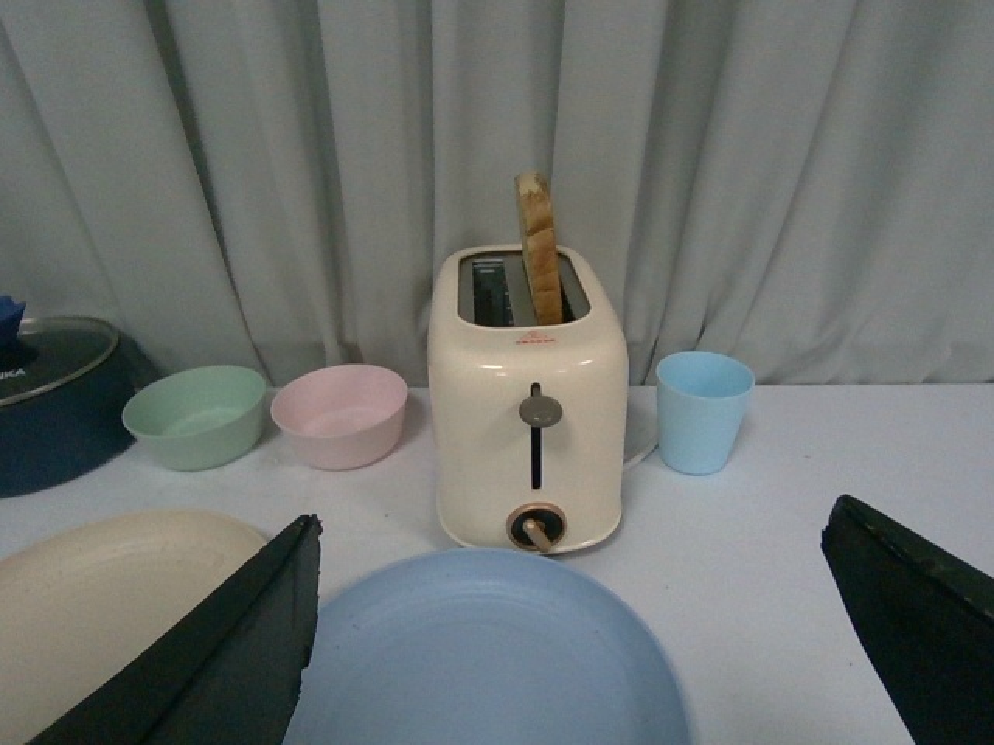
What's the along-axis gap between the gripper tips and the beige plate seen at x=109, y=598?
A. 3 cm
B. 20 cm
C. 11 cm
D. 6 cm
B
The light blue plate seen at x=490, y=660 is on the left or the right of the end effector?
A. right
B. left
B
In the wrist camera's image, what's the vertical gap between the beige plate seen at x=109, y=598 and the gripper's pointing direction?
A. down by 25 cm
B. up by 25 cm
A
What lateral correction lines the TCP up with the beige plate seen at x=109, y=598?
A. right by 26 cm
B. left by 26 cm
B
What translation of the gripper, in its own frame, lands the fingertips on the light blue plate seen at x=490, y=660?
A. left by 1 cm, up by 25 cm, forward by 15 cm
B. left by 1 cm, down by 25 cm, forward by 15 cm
B
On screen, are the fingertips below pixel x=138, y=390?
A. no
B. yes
B
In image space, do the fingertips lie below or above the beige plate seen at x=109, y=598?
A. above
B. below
A
